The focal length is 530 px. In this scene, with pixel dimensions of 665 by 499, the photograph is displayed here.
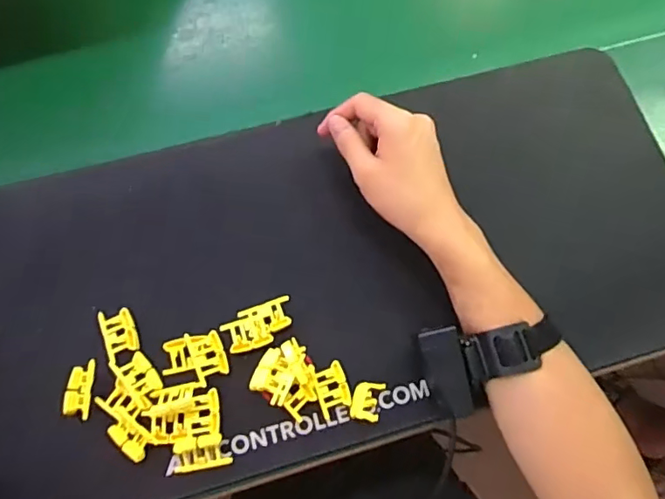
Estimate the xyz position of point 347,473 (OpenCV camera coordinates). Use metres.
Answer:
(0.015, 0.220, 0.518)

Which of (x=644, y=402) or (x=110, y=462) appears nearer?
(x=110, y=462)

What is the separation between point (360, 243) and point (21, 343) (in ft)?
0.973

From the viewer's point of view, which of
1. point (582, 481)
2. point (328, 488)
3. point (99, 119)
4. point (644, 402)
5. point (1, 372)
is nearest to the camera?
point (582, 481)

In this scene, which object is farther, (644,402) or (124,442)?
(644,402)

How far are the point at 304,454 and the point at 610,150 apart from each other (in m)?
0.514

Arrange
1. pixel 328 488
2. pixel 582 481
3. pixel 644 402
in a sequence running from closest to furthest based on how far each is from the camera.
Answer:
pixel 582 481, pixel 328 488, pixel 644 402

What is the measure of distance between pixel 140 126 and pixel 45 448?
1.791 ft

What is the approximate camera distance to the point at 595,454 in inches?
14.89

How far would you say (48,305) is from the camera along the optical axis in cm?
45.6

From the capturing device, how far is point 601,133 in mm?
645

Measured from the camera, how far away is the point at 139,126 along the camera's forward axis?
82.5cm

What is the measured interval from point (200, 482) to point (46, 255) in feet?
0.787

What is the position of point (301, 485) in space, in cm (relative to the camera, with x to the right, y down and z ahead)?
(-3.1, 23.7, 53.1)

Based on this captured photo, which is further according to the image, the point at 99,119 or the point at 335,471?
the point at 99,119

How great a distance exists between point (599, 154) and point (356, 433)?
1.534ft

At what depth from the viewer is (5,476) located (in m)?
0.408

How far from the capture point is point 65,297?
45.9 cm

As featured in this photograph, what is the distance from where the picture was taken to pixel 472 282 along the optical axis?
411 mm

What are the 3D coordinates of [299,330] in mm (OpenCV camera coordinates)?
(-28, 68, 444)

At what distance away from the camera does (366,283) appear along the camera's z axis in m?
0.459

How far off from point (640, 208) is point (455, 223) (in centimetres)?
37.2

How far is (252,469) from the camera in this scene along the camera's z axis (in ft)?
1.377
